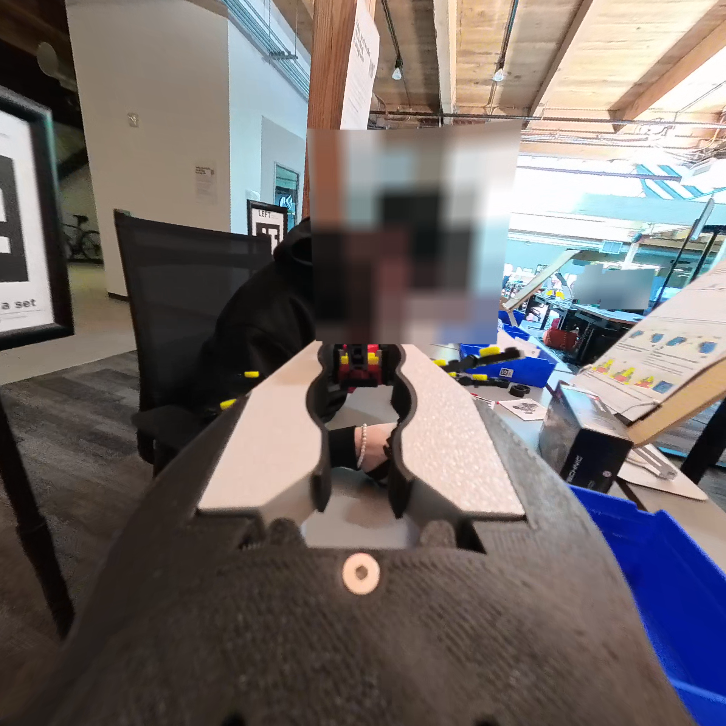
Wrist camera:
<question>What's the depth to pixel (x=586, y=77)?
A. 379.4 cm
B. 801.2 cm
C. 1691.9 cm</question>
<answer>A</answer>
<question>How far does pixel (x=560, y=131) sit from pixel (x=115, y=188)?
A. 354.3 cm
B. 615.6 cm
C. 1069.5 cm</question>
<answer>B</answer>
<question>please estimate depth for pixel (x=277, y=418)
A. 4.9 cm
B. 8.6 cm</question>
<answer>B</answer>
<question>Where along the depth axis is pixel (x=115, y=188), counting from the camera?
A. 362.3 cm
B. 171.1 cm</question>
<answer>A</answer>
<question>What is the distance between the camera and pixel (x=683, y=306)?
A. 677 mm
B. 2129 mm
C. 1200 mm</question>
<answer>A</answer>
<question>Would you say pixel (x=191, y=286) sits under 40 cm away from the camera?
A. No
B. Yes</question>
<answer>A</answer>
